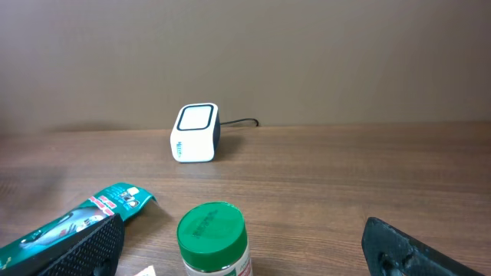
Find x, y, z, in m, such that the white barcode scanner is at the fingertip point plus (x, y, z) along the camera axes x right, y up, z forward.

-0.095, 0.038, 0.402

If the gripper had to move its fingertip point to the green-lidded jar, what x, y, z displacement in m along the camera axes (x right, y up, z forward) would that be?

-0.028, -0.053, 0.131

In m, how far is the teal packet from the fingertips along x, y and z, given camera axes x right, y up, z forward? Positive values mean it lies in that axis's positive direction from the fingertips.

-0.181, -0.059, 0.275

